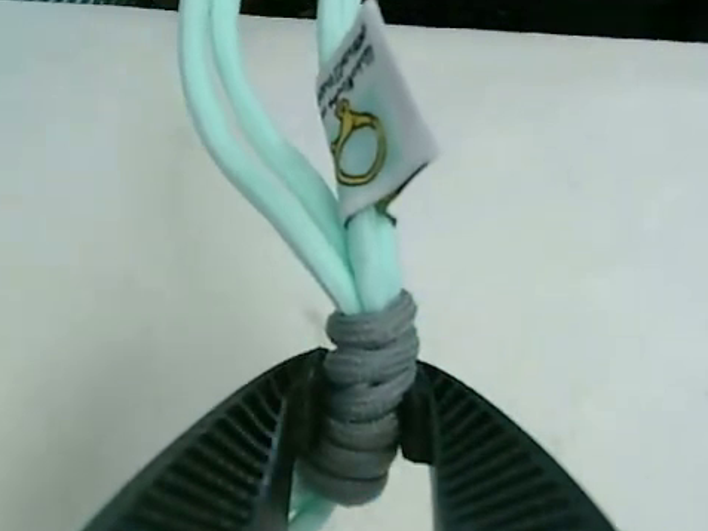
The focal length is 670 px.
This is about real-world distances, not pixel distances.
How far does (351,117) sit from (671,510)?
0.179 metres

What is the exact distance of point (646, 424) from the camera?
9.02 inches

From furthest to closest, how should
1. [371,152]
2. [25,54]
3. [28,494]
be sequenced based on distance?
[25,54] > [28,494] > [371,152]

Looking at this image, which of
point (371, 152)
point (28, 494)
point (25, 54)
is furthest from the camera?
point (25, 54)

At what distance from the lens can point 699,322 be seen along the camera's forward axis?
0.800 feet

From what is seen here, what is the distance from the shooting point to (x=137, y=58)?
0.325m

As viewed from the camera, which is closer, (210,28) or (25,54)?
(210,28)

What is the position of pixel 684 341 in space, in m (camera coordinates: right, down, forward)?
(0.122, 0.028, 0.241)

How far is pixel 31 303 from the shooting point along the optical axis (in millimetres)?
271

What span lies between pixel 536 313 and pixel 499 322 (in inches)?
0.58

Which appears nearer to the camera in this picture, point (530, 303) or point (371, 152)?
point (371, 152)

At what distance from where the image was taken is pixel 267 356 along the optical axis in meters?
0.252

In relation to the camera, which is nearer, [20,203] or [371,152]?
[371,152]

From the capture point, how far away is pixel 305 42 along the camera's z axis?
0.320 metres

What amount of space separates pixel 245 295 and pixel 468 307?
0.284 ft

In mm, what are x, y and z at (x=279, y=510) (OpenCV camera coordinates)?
(-11, 37, 103)

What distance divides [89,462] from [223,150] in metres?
0.157

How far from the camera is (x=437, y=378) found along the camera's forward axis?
126 millimetres

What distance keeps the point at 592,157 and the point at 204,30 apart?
7.64 inches

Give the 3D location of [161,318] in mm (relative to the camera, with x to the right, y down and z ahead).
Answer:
(-74, 20, 263)

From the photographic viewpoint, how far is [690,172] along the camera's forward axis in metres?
0.272

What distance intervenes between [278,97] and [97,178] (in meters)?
0.086

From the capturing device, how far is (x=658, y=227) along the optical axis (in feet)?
0.859
